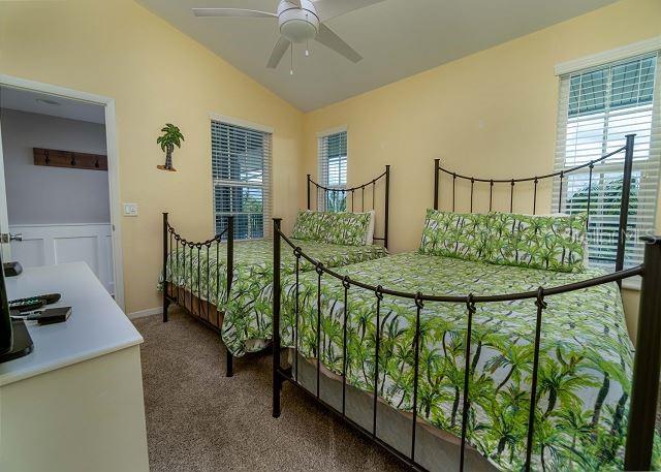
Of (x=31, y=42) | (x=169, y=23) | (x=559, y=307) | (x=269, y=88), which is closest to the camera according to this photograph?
(x=559, y=307)

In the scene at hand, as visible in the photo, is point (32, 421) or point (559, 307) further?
point (559, 307)

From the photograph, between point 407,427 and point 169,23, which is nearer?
point 407,427

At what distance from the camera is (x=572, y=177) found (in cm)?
219

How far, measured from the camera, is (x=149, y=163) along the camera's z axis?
291 cm

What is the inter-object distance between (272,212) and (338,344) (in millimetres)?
2976

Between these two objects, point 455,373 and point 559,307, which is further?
point 559,307

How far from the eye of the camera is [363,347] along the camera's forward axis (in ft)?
3.86

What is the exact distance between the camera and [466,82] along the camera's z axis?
2.66 m

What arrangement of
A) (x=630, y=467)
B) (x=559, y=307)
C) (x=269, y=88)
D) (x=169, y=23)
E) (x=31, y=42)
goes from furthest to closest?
(x=269, y=88)
(x=169, y=23)
(x=31, y=42)
(x=559, y=307)
(x=630, y=467)

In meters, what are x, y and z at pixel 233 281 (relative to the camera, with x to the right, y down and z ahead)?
(-0.63, 0.29, 1.89)

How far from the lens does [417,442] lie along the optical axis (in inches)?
44.1

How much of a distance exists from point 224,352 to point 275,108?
3070mm

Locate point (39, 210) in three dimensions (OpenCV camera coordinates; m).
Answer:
(-3.31, -0.29, 3.33)

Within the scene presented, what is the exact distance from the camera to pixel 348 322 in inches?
48.7

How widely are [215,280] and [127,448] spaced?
1527 millimetres

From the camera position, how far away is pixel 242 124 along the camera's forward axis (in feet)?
11.7

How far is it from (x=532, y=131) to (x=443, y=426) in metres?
2.34

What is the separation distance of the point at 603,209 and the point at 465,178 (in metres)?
0.99

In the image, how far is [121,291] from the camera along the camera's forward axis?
282cm

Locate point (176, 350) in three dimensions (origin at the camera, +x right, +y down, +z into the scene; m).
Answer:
(-1.22, 0.90, 2.30)

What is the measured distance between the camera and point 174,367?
2.06 metres

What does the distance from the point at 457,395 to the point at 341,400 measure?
69cm
